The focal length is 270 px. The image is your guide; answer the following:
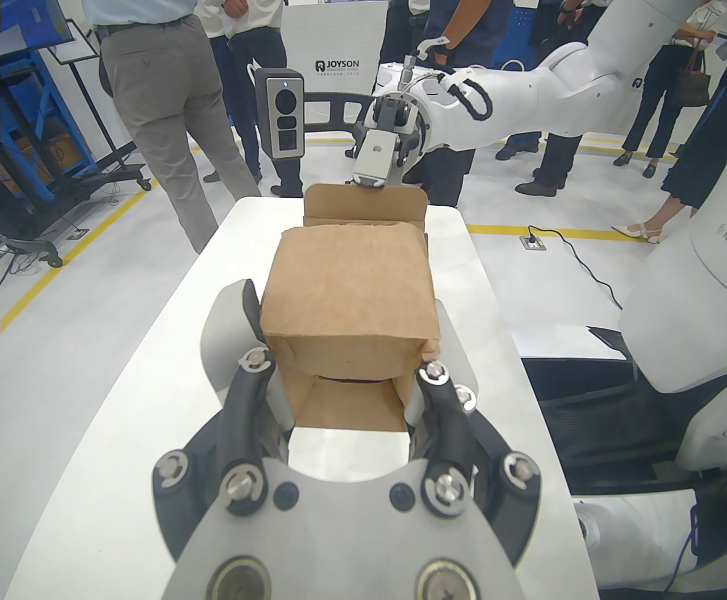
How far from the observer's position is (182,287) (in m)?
0.504

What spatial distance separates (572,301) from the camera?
1.275 meters

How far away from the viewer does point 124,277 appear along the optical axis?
144.9 cm

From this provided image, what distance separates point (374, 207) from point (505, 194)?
91.11 inches

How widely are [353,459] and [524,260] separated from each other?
62.45 inches

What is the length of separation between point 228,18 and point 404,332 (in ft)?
5.745

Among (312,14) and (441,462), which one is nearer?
(441,462)

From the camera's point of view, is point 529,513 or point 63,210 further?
point 63,210

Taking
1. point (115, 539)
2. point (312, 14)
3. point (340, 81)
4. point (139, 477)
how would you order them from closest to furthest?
point (115, 539) < point (139, 477) < point (312, 14) < point (340, 81)

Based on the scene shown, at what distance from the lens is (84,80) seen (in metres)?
2.125

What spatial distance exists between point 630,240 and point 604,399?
1.641 meters

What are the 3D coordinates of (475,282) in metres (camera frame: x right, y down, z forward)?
(0.250, -0.045, 0.527)

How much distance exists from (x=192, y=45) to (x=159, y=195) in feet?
5.569

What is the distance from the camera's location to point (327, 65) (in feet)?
7.800

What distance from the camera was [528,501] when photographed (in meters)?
0.062

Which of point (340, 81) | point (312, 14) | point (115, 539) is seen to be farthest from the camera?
point (340, 81)

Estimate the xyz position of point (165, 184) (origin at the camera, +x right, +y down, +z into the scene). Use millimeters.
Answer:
(-655, -432, 949)

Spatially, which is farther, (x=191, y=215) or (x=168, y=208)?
(x=168, y=208)

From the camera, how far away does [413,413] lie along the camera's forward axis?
92mm

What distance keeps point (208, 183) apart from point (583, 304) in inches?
105.13

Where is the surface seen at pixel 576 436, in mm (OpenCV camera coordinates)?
(531, 304, 598)

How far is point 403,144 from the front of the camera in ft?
0.623

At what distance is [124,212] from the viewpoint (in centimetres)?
194.3
